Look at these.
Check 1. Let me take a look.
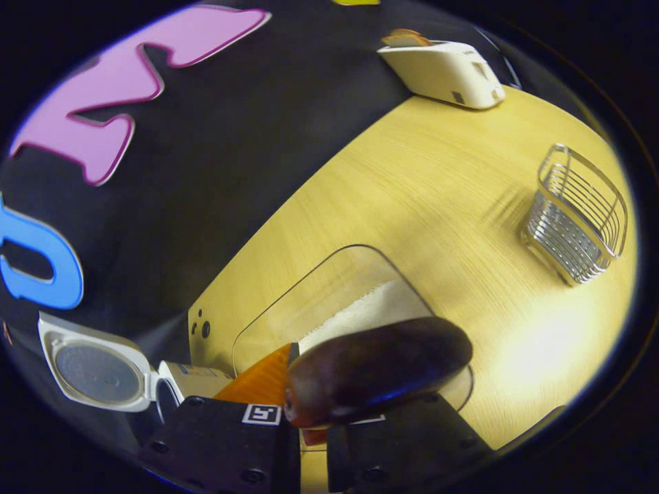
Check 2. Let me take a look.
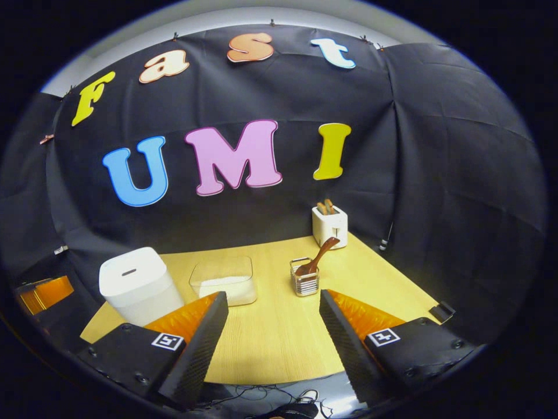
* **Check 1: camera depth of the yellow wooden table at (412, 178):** 30.0 cm
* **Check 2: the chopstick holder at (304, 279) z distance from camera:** 50.1 cm
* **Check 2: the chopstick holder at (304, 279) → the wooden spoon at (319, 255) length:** 8.9 cm
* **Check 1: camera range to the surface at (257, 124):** 27.6 cm
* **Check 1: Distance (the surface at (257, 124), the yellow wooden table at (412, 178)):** 25.1 cm
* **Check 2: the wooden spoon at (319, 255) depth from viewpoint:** 51.6 cm
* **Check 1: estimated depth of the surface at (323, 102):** 29.9 cm
